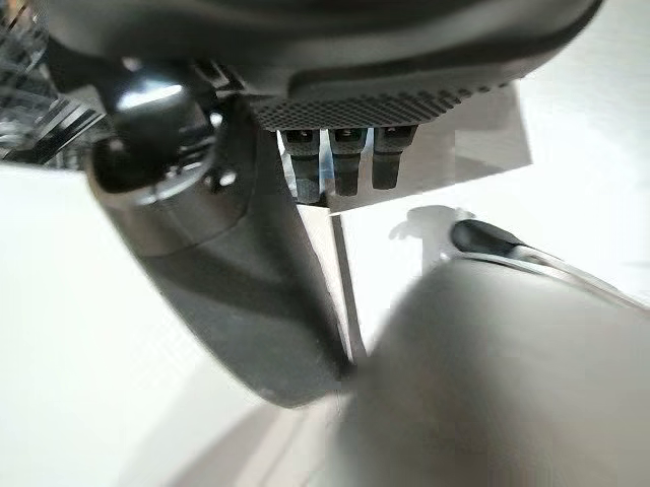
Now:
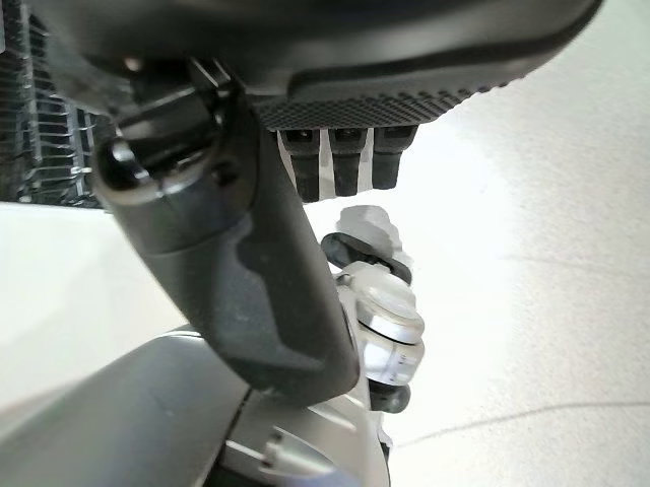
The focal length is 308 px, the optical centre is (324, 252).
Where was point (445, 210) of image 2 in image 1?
[611, 186]
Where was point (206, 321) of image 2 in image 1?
on the gripper
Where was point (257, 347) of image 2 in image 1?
on the gripper
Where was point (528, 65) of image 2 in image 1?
on the gripper
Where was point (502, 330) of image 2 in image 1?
out of view
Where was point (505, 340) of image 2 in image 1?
out of view
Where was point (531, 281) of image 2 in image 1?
out of view
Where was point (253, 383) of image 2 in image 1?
on the gripper
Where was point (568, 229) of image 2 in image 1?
out of view
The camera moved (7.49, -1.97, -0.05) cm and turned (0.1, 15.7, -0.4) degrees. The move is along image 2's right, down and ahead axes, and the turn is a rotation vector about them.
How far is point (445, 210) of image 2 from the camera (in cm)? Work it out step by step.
Match in image 1: (611, 186)
Lens distortion: small
Corrected for the turn = (611, 186) rotated by (-0.1, -15.7, 0.4) degrees = (483, 200)
Parallax in x = 483 − 445 = 38 px
Pixels from centre = 483 − 324 = 159 px
Depth = (focal length × move right − pixels from centre × move ahead) ÷ parallax = (308 × 7.49 − 159 × (-0.05)) ÷ 38 = (2306.92 − (-7.95)) ÷ 38 = 2314.87 ÷ 38 = 60.9 cm
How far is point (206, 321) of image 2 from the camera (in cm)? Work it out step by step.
Match in image 1: it moves with the camera, so can't triangulate
Estimated depth ≈ 6.6 cm
